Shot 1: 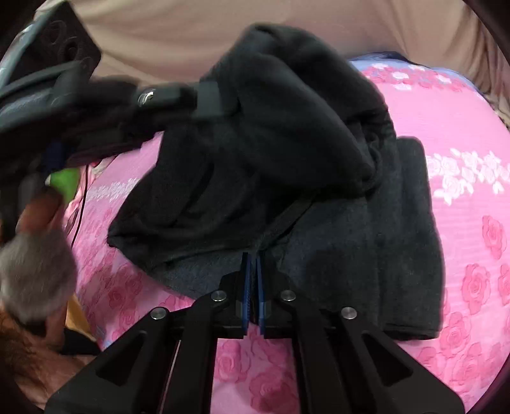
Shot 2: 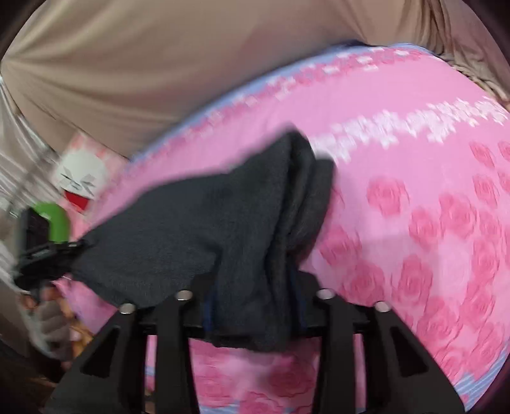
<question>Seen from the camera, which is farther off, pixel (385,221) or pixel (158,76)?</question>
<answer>pixel (158,76)</answer>
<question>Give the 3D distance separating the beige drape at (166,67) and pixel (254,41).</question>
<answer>23.5 cm</answer>
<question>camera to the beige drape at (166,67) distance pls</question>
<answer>37.7 cm</answer>
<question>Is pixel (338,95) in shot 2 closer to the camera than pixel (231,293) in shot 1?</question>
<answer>no</answer>
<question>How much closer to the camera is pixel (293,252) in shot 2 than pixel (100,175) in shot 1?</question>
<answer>53.1 cm</answer>
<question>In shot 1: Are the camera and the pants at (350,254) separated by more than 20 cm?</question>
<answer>no</answer>
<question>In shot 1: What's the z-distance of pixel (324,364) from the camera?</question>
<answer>4.0 cm</answer>
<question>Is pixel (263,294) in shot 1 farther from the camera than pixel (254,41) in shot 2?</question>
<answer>no</answer>
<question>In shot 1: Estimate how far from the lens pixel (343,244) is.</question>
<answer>10.7 cm</answer>
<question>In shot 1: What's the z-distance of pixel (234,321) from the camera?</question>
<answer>6.5 cm</answer>
